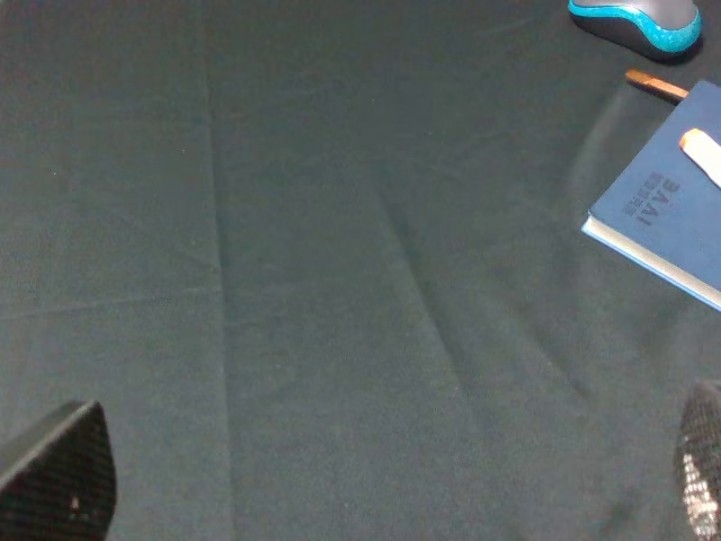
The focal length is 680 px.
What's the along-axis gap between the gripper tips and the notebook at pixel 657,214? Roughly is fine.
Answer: 31 cm
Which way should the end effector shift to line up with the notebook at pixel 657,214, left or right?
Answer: right
